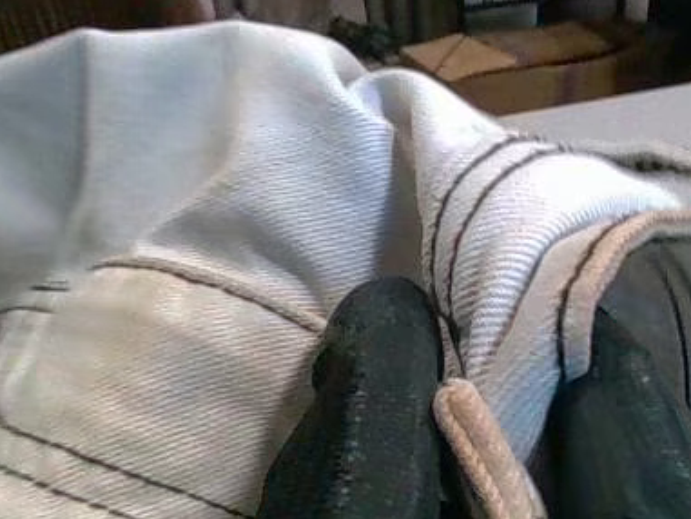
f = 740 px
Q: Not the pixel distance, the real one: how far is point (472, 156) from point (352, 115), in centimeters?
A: 2.6 centimeters.
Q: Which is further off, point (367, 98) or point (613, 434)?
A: Point (367, 98).
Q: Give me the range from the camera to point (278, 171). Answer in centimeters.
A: 11.6 centimeters.
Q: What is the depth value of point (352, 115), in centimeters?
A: 11.4 centimeters.
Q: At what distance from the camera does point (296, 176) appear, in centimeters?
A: 11.5 centimeters.
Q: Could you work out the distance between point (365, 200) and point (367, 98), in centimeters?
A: 1.8 centimeters.
